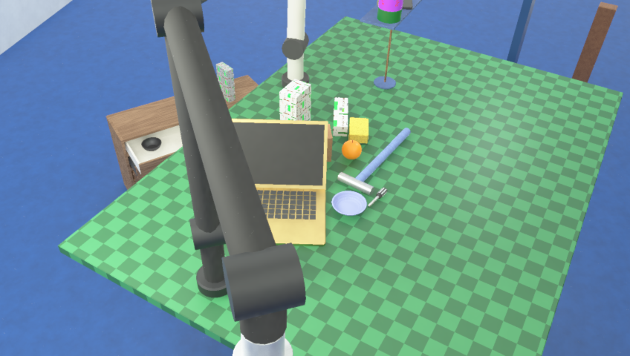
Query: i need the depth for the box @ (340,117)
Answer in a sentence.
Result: It's 1.84 m away.
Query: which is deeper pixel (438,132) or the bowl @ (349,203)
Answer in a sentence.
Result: Pixel (438,132) sits farther back.
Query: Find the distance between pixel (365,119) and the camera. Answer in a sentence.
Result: I'd estimate 1.84 m.
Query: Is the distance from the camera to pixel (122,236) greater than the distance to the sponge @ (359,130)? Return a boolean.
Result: False
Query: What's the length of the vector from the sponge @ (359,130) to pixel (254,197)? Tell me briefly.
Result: About 1.16 m, straight-line.
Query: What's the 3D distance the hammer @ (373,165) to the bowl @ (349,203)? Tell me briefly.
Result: Around 0.16 m.
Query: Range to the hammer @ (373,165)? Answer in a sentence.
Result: I'd estimate 1.69 m.
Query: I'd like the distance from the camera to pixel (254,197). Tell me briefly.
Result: Roughly 0.66 m from the viewpoint.
